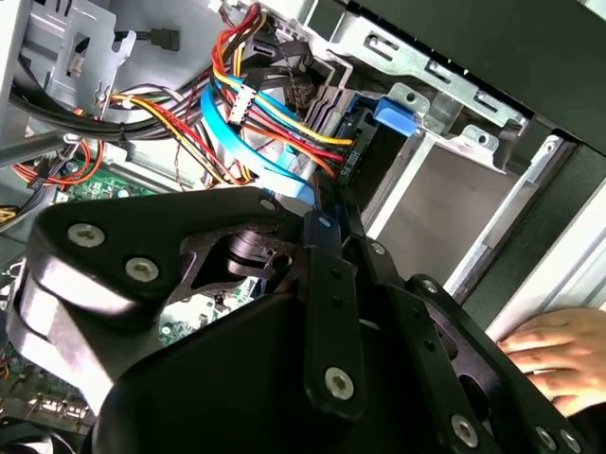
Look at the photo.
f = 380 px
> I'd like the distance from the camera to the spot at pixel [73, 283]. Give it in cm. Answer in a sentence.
The depth of the spot at pixel [73, 283] is 6.7 cm.
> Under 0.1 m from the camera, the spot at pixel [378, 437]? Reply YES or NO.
YES.
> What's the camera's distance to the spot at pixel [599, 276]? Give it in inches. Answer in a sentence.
The camera sees the spot at pixel [599, 276] at a depth of 14.9 in.
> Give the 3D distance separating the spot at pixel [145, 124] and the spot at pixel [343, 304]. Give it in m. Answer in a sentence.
The segment joining the spot at pixel [145, 124] and the spot at pixel [343, 304] has a length of 0.214 m.
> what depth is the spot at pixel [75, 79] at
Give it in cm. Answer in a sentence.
The depth of the spot at pixel [75, 79] is 22.7 cm.
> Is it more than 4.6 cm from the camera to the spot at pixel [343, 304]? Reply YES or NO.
YES.
